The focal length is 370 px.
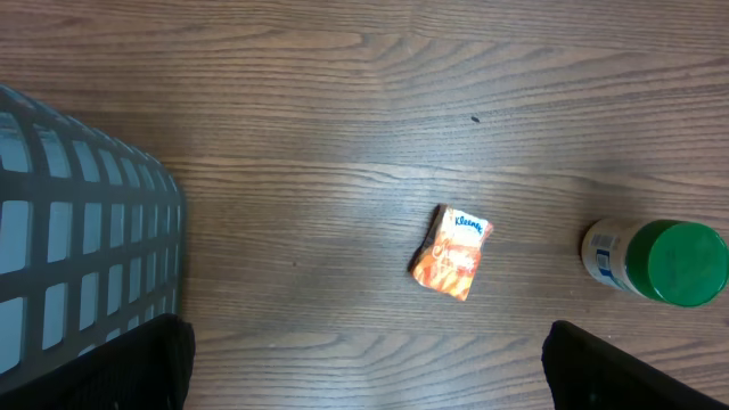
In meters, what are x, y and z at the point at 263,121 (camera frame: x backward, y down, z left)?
(-0.347, -0.080, 0.096)

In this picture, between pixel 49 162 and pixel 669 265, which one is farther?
pixel 669 265

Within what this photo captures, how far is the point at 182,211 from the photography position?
32.1 centimetres

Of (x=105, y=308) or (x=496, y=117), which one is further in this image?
(x=496, y=117)

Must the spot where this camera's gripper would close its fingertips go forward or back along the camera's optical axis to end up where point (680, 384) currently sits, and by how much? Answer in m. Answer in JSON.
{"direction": "back", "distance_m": 0.032}

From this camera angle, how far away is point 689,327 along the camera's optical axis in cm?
36.7

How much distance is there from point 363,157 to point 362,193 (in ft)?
0.110

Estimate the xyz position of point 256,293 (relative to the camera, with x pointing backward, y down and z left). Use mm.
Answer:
(-349, 82, 103)

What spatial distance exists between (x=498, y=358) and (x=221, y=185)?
313 millimetres

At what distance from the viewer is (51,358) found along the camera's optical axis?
0.156m

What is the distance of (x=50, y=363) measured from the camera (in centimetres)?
15.6

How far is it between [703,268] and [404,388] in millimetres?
265

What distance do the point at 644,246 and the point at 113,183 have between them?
366 mm

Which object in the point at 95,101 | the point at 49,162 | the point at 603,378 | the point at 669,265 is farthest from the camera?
the point at 95,101

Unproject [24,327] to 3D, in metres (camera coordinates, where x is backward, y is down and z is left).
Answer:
(-0.141, 0.047, 0.131)

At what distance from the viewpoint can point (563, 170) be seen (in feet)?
1.179

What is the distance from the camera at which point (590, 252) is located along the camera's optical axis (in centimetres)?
34.3

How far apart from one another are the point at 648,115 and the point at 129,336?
45.2 cm

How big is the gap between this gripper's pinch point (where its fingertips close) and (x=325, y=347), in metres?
0.279

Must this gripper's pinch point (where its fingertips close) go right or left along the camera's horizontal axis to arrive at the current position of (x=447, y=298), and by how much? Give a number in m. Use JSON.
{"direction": "right", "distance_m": 0.079}

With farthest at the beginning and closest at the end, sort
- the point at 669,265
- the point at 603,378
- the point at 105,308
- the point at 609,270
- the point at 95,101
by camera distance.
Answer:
the point at 95,101 > the point at 609,270 > the point at 669,265 > the point at 105,308 > the point at 603,378

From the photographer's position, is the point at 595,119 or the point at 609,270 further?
the point at 595,119

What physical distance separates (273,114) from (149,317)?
7.80 inches

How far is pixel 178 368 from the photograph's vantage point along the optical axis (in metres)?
0.094

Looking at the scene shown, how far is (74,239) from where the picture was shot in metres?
0.167

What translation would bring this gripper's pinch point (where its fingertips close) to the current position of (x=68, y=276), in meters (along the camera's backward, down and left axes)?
(-0.069, -0.002, 0.132)

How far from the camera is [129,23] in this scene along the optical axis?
0.341m
